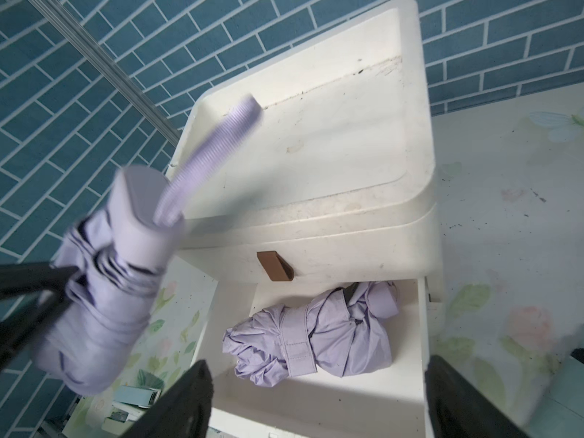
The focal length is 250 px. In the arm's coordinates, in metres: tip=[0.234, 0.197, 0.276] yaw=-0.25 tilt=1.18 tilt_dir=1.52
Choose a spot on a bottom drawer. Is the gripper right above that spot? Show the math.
Bottom drawer: at (343, 408)
Where the gripper would land: (410, 416)
Gap right in the image ~ -0.053 m
Gap up in the image ~ 0.003 m
Image right, in the arm's axes = (cos(yaw), sin(yaw)) = (cos(-0.25), sin(-0.25)) = (0.969, -0.247)
Image up, in the arm's axes = (-sin(yaw), cos(yaw)) = (0.247, 0.969)
Move = gap right * image right + gap up * image up = -0.053 * (0.969, -0.247) + 0.003 * (0.247, 0.969) = (-0.051, 0.016) m
New position = tip + move = (0.234, 0.197) + (-0.051, 0.016) = (0.183, 0.213) m
Length of the move = sqrt((-0.051)**2 + 0.016**2) = 0.053 m
Lined up (within 0.02 m)? 0.053 >= 0.02, so no
